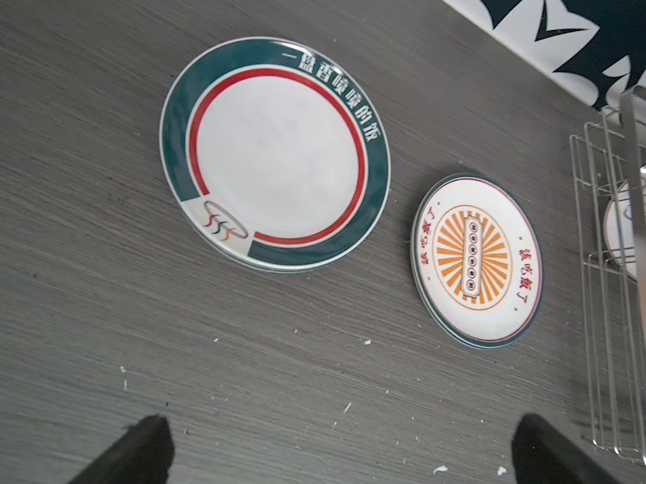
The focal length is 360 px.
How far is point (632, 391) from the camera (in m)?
0.47
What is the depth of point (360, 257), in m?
0.37
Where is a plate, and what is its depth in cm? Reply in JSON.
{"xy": [272, 134], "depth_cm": 33.2}
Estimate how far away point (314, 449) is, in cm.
31.2
